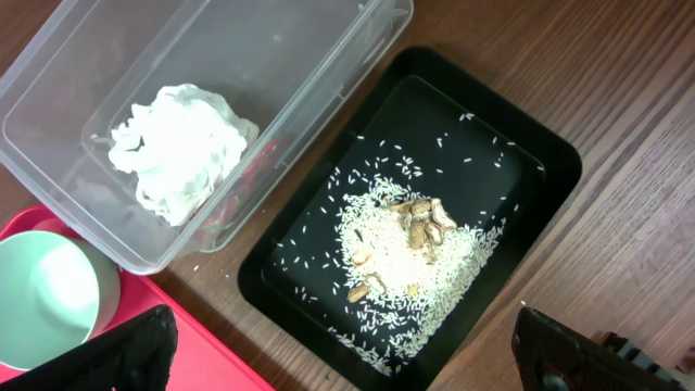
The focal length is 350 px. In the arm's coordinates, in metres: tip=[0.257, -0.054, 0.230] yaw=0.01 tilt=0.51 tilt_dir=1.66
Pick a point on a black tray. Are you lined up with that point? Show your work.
Black tray: at (426, 92)
Going straight down, the gripper lands at: (356, 252)
Error right in the picture ~ 0.067 m
Error up in the picture ~ 0.151 m
Picture right, in the arm's axes = (cos(yaw), sin(yaw)) = (cos(0.01), sin(0.01)) = (1.000, 0.010)
Picture up, in the arm's axes = (-sin(yaw), cos(yaw)) = (-0.010, 1.000)
Move = error right * picture right + error up * picture up = 0.067 * (1.000, 0.010) + 0.151 * (-0.010, 1.000) = (0.065, 0.152) m
New position = tip + move = (0.257, -0.054) + (0.065, 0.152) = (0.322, 0.098) m
Length of the move = sqrt(0.065**2 + 0.152**2) = 0.165 m
Lined up (within 0.02 m)? 0.165 >= 0.02, so no
